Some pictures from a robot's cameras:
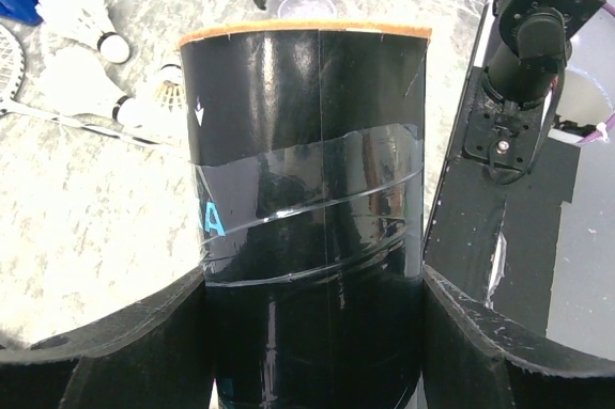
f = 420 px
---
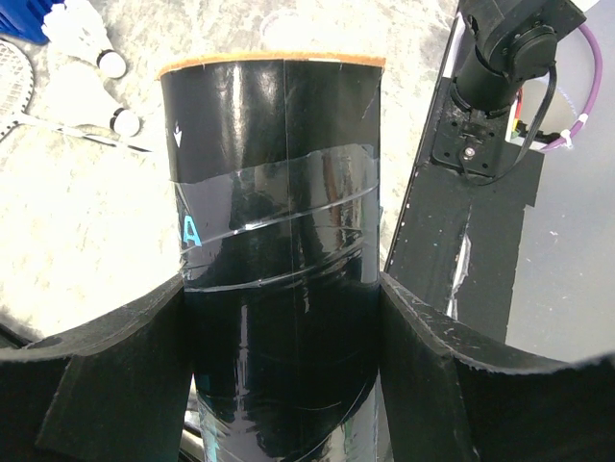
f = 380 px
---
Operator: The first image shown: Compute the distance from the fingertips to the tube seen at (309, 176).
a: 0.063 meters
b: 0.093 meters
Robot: a
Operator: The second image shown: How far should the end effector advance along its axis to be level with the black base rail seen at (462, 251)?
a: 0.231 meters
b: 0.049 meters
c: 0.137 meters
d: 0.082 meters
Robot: c
